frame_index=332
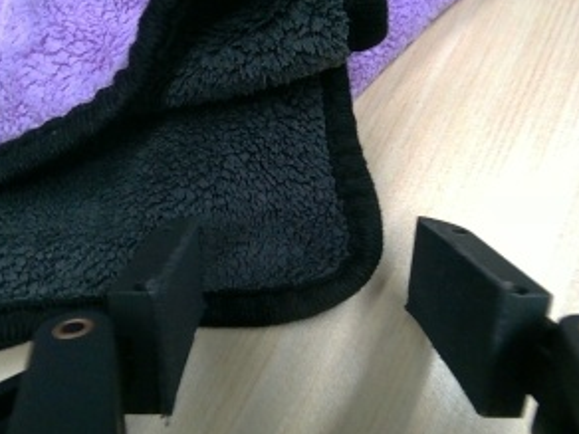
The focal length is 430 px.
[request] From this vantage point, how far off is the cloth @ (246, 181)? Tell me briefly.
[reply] Maybe 12.3 cm.
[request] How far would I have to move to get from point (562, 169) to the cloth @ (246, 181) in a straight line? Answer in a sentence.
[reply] My estimate is 9.1 cm.
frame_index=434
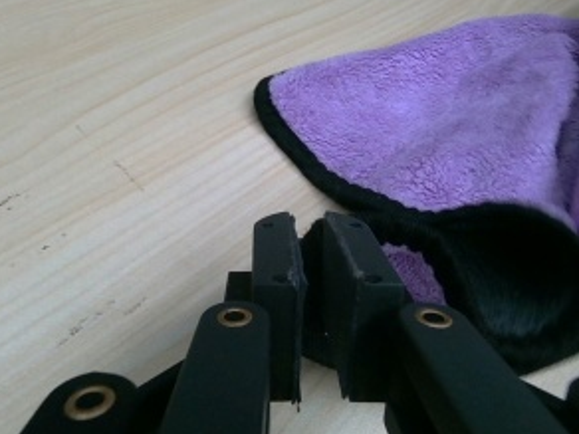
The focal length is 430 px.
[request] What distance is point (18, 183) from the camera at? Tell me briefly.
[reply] 16.3 cm, roughly.
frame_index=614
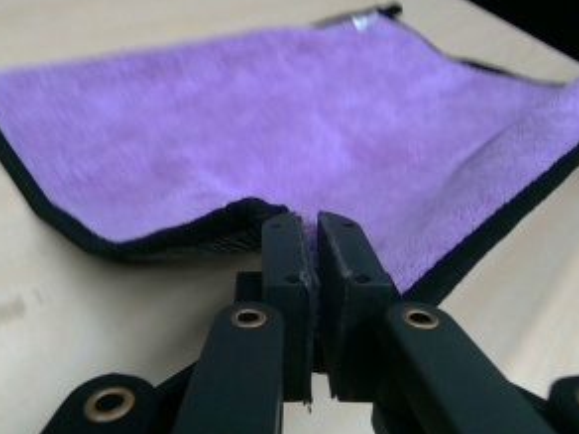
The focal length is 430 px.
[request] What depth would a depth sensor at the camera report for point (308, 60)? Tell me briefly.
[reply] Looks like 35.1 cm.
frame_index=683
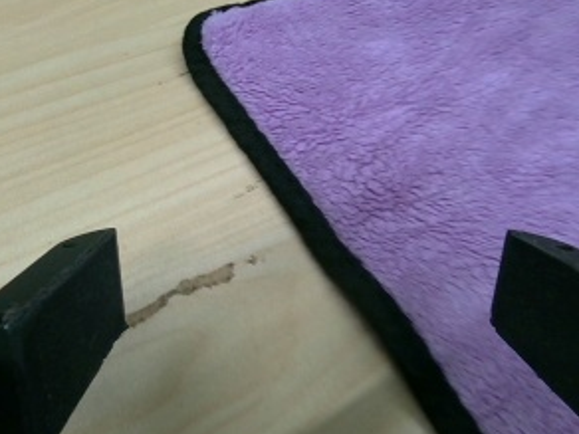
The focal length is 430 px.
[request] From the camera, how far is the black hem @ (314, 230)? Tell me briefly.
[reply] Around 13.5 cm.
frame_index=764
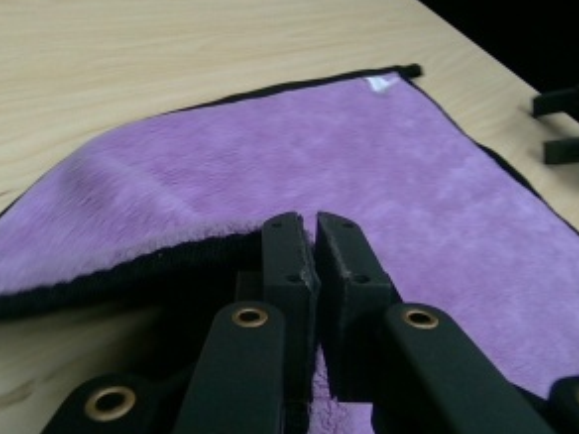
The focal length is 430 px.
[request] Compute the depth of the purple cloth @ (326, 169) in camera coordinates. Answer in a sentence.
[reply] It's roughly 26.9 cm from the lens.
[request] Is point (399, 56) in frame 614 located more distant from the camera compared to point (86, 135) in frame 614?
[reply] Yep.
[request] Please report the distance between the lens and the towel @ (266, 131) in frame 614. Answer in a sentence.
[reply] The depth is 27.4 cm.
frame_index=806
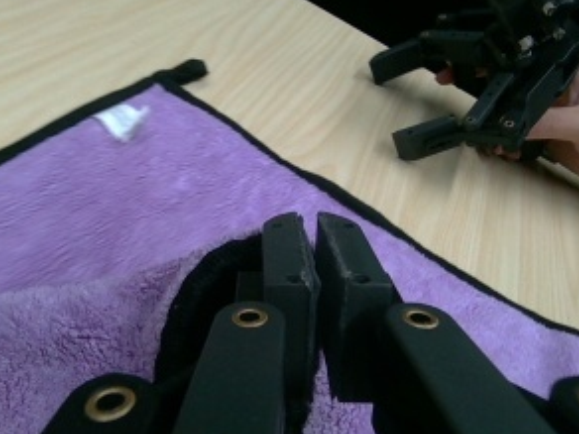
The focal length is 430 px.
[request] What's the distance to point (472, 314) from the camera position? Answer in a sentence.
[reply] I'd estimate 22.5 cm.
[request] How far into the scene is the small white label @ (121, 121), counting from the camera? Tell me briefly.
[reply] 22.2 cm, roughly.
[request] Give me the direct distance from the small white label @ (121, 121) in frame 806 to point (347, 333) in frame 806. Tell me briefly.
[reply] Best guess: 18.8 cm.
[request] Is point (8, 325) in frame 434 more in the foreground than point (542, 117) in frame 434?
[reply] Yep.
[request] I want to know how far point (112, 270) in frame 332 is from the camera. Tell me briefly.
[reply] 9.7 cm.
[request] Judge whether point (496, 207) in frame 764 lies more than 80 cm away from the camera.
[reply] Nope.
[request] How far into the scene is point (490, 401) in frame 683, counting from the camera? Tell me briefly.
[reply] Somewhere near 11.5 cm.
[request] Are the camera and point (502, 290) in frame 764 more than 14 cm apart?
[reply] Yep.
